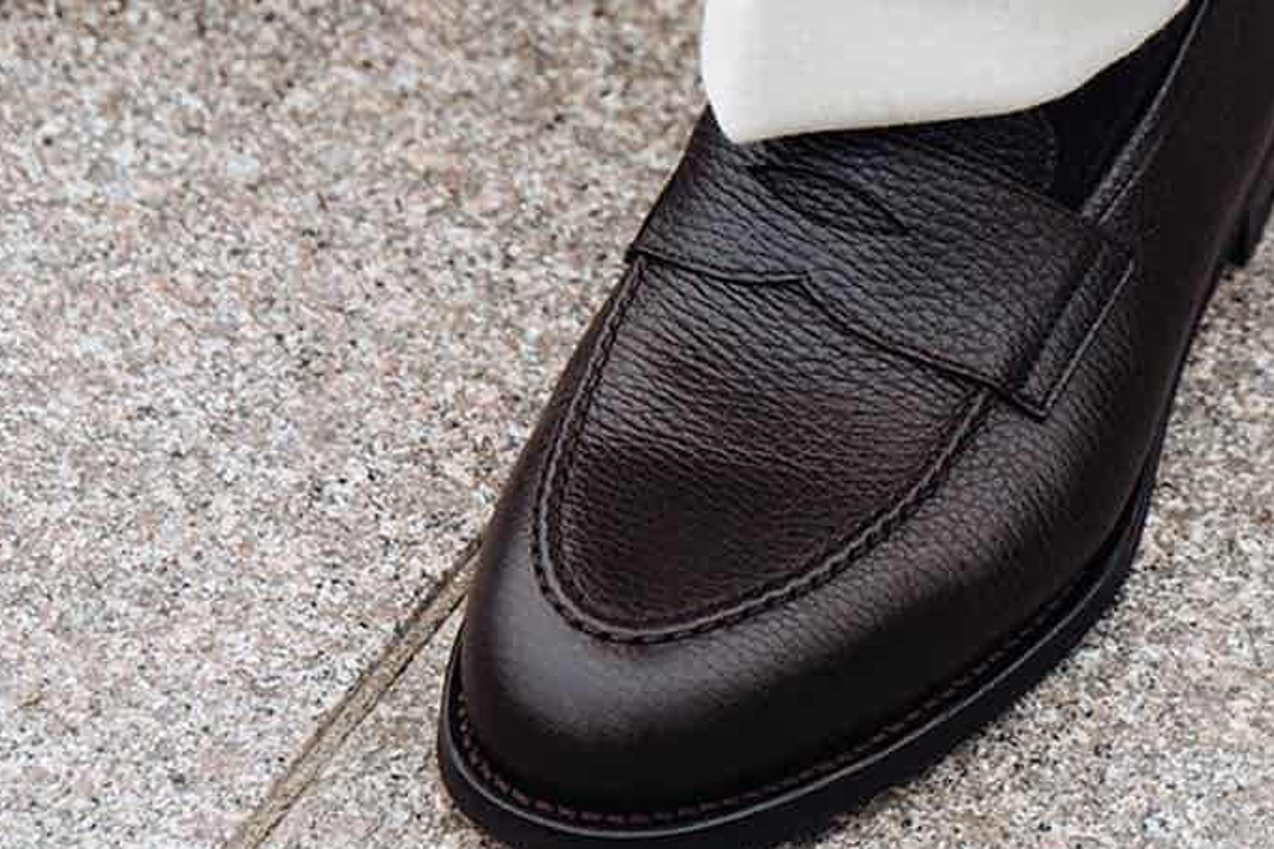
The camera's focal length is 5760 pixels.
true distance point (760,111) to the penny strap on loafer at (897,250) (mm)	41
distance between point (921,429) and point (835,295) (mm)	31
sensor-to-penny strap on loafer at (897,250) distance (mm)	1133
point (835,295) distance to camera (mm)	1131
